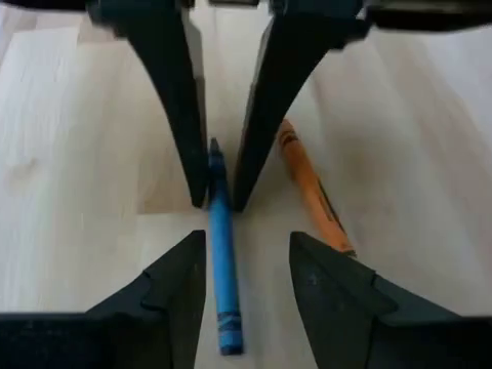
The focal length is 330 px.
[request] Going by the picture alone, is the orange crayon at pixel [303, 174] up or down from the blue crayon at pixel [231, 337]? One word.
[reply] up
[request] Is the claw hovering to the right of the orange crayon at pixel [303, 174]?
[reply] No
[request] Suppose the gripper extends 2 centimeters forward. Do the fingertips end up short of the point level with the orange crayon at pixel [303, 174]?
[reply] Yes
